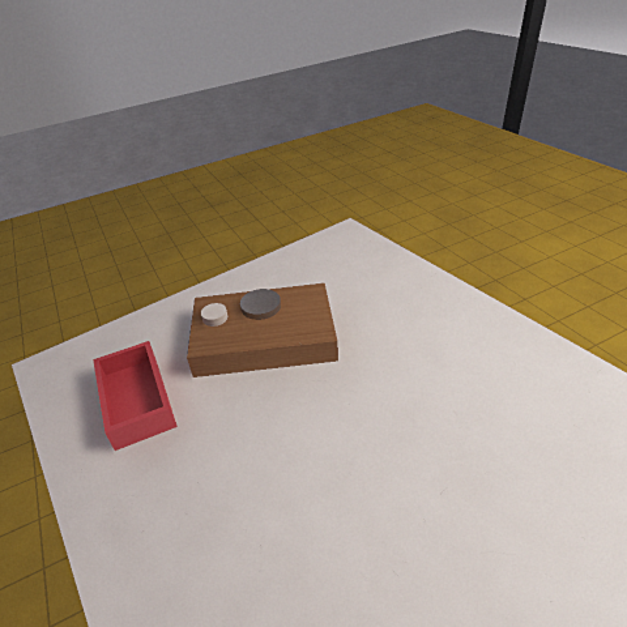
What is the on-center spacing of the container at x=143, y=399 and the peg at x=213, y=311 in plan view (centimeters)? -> ~9.1 cm
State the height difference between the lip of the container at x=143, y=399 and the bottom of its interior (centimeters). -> ~1.7 cm
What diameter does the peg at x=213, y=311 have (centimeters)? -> ~2.2 cm
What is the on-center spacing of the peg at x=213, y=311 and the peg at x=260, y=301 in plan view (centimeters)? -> ~4.1 cm
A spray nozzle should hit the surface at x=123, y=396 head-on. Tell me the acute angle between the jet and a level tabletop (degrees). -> ~90 deg
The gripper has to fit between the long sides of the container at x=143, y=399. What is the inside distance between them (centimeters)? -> ~3.9 cm
